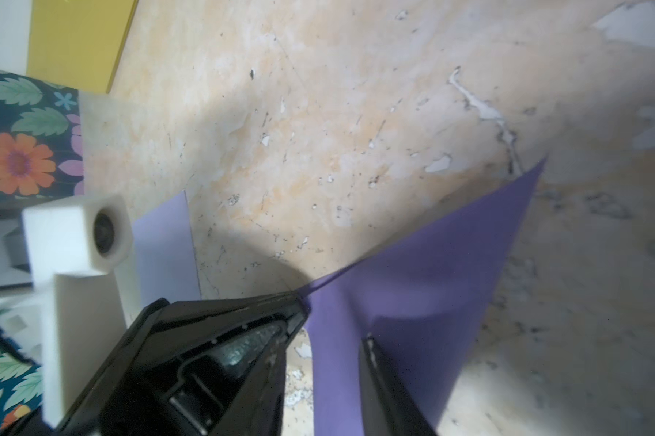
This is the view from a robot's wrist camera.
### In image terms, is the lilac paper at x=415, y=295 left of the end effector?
no

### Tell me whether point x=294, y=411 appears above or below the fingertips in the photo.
Below.

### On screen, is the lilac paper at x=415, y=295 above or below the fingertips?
Above.

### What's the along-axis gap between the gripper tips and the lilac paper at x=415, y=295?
About 2.0 cm.

